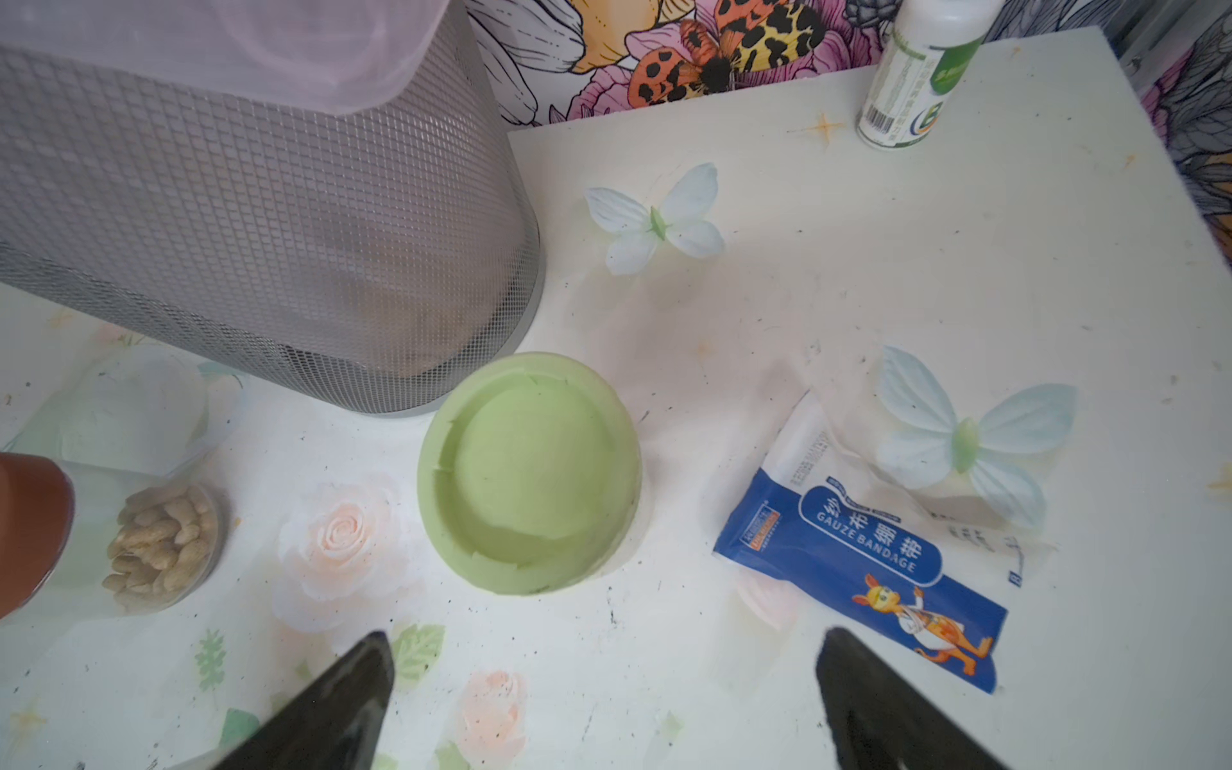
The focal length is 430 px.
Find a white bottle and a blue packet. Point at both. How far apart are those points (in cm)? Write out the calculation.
White bottle: pixel (912, 74), depth: about 27.0 cm
Blue packet: pixel (860, 567), depth: about 21.2 cm
Difference in the image plane: about 27.6 cm
Depth difference = 27.0 - 21.2 = 5.8 cm
Distance = sqrt(difference in the image plane^2 + depth difference^2) = sqrt(27.6^2 + 5.8^2) = 28.2 cm
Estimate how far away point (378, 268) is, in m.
0.217
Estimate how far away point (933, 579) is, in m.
0.202
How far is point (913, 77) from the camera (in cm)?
27.1
